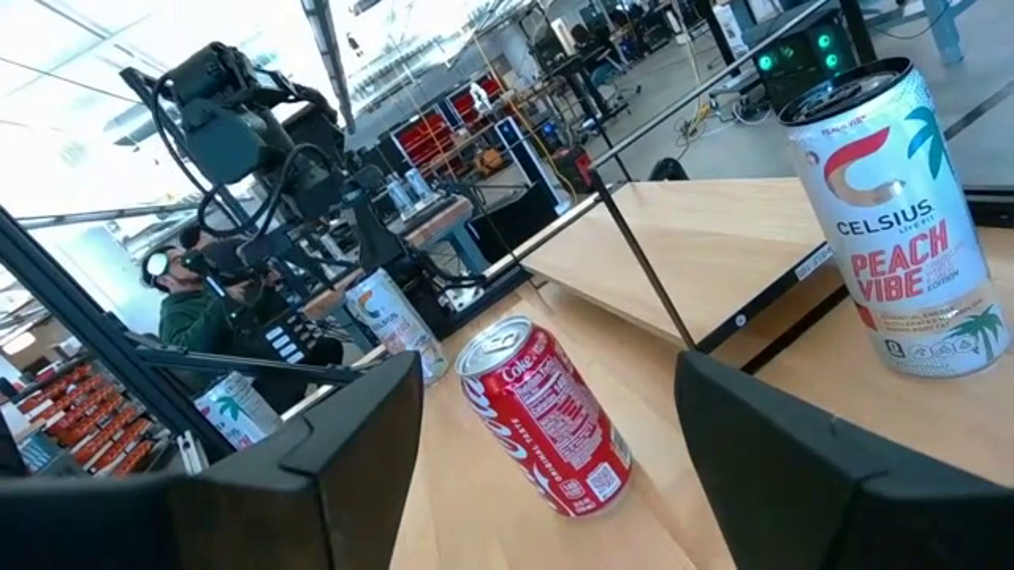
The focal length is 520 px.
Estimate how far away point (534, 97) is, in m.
4.50
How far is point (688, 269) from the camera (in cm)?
42.2
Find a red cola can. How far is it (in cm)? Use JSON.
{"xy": [533, 402], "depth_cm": 28.8}
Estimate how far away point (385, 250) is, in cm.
67.5
